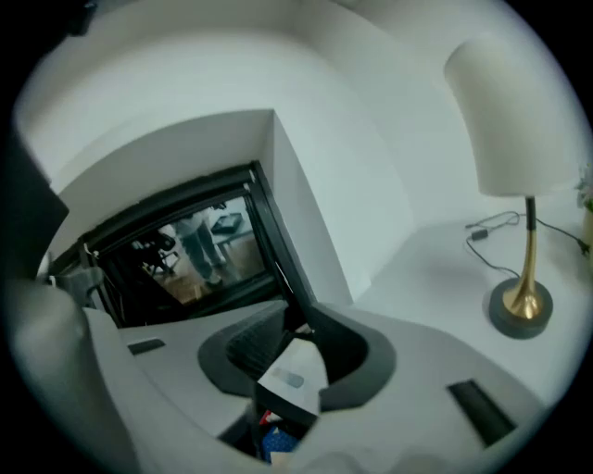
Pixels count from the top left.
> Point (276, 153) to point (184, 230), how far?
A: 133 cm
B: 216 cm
A: 133 cm
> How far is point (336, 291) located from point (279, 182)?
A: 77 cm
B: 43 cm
B: 43 cm
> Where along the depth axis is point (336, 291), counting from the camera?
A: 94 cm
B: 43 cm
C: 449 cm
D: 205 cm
B: 43 cm
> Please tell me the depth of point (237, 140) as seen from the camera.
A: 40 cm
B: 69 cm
A: 40 cm
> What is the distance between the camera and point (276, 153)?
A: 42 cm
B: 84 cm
A: 42 cm
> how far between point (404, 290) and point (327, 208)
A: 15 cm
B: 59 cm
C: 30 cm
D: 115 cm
C: 30 cm
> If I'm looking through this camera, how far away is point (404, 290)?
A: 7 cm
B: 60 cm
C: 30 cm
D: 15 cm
C: 30 cm
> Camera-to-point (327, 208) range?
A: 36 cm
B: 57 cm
A: 36 cm
